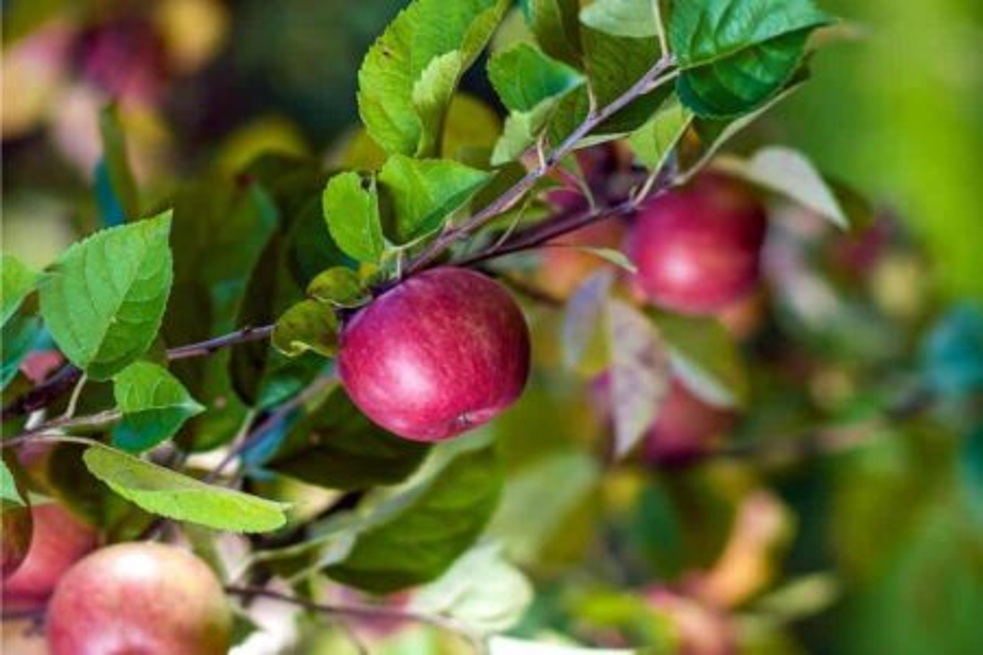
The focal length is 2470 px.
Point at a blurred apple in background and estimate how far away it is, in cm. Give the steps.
Pixel: (697, 245)
Edges: (647, 298), (750, 193)
Apparent size = √((750 - 647)² + (298 - 193)²) = 147 px
Actual size ≈ 6.8 cm
Depth = focal length · actual size / apparent size = 2470 · 6.8 / 147 = 114.3 cm
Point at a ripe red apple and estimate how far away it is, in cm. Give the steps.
Pixel: (435, 354)
Edges: (346, 385), (525, 324)
Apparent size = √((525 - 346)² + (385 - 324)²) = 189 px
Actual size ≈ 6.7 cm
Depth = focal length · actual size / apparent size = 2470 · 6.7 / 189 = 87.6 cm
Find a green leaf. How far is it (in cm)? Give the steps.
Pixel: (182, 494)
Edges: (84, 459), (282, 525)
Apparent size = √((282 - 84)² + (525 - 459)²) = 209 px
Actual size ≈ 7.0 cm
Depth = focal length · actual size / apparent size = 2470 · 7.0 / 209 = 82.7 cm
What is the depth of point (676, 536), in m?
1.459
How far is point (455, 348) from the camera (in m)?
0.868
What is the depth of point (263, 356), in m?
0.974
